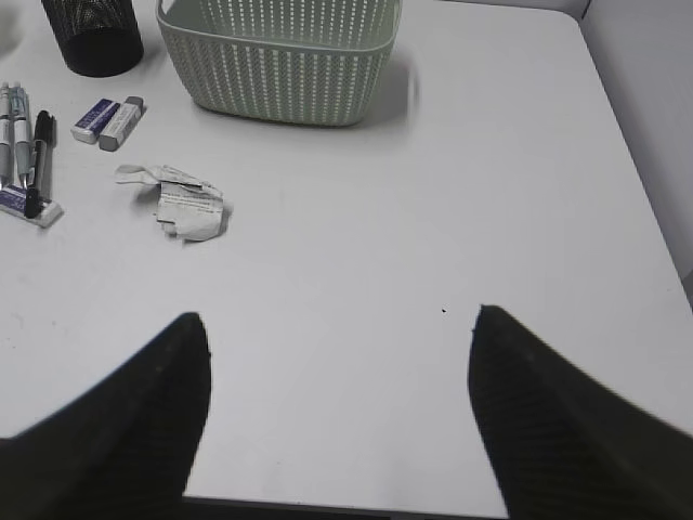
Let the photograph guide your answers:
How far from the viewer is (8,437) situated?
318mm

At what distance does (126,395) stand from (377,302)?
31.0cm

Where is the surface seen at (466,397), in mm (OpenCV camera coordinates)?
(77, 102, 348)

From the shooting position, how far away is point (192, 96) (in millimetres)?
498

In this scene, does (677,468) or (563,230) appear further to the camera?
(563,230)

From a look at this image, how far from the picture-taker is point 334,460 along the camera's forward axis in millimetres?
320

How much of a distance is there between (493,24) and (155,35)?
0.384 m

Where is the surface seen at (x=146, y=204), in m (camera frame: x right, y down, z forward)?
(-0.164, -0.029, 0.433)

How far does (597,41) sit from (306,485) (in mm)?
583

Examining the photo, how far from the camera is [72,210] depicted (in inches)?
16.68

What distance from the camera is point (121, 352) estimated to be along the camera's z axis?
354mm

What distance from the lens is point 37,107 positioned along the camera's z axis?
0.496 meters

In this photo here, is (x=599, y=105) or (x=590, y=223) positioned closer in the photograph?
(x=590, y=223)

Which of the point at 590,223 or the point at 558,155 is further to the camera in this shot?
the point at 558,155

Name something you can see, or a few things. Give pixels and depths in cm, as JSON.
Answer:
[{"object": "basket", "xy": [284, 60], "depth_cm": 43.4}]

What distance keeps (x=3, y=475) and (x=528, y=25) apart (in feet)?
2.252

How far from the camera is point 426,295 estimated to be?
39.4 centimetres

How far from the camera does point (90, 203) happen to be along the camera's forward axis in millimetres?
430
